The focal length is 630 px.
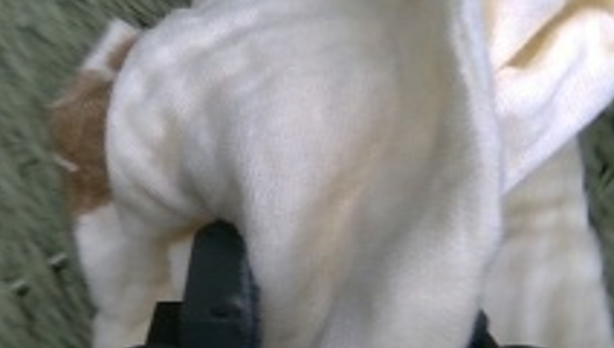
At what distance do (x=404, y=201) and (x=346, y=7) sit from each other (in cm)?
3.2

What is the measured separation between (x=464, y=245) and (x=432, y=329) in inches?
0.40

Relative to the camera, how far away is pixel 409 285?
0.073 meters

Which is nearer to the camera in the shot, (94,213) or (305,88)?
(305,88)

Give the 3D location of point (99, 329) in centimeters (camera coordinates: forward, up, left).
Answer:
(11.9, -3.0, 4.1)

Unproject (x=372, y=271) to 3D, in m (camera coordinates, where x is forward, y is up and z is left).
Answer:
(0.077, -0.012, -0.008)

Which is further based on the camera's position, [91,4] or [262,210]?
[91,4]

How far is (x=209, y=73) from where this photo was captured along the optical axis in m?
0.095

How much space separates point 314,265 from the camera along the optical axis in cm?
8.3

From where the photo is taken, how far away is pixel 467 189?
0.075 metres

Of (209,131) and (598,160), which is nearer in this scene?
(209,131)

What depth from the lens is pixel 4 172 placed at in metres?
0.135

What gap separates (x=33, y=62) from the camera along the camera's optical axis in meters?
0.141

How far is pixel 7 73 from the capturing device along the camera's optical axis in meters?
0.140

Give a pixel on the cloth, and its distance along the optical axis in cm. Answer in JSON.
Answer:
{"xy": [360, 143], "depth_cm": 8.6}

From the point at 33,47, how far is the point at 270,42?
0.075m

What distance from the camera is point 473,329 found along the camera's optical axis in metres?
0.077

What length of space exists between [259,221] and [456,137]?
1.07 inches
